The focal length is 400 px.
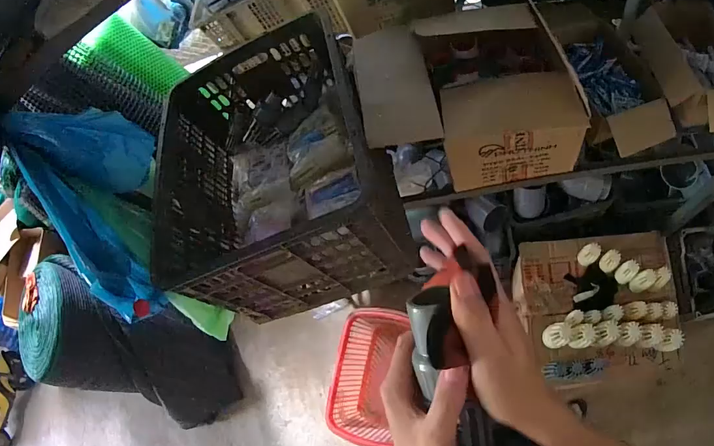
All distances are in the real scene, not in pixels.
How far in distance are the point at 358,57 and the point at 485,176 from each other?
300 mm

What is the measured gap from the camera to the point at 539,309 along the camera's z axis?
3.335 feet

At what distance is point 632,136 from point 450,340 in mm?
593

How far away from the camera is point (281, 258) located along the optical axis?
0.537 m

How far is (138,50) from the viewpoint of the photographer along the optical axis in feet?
4.437

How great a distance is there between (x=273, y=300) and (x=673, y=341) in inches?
37.40

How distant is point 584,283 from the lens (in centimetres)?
101.9

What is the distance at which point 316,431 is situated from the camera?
143.4cm

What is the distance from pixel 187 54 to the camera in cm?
222.9

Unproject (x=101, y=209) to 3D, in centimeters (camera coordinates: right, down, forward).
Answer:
(-37.3, -2.7, 49.8)

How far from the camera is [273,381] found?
60.59 inches

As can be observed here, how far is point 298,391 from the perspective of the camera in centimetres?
150.2

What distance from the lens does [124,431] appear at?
1.729 metres

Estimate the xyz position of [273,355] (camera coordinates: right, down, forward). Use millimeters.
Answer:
(-357, 542, 1582)

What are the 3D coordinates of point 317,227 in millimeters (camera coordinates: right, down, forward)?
(-49, 5, 496)

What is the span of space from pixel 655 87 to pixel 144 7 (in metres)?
1.853

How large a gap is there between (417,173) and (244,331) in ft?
3.855
